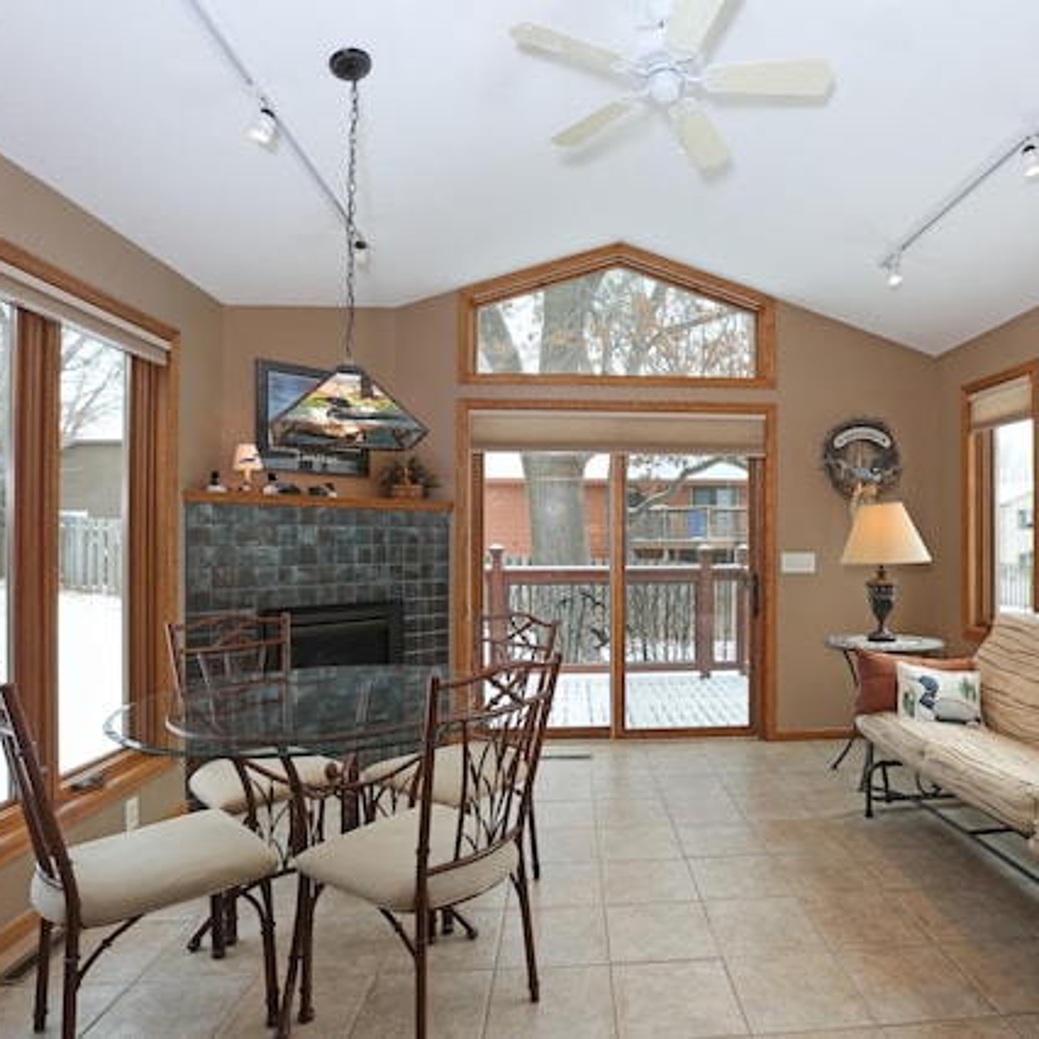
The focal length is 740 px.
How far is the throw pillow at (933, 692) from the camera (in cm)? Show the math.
Edges: (897, 688), (980, 699)
Physical span ≈ 38.1 cm
Span in pixels = √((980 - 897)² + (699 - 688)²) = 84 px
Distance = focal length · physical span / span in pixels = 740 · 38.1 / 84 = 335.6 cm
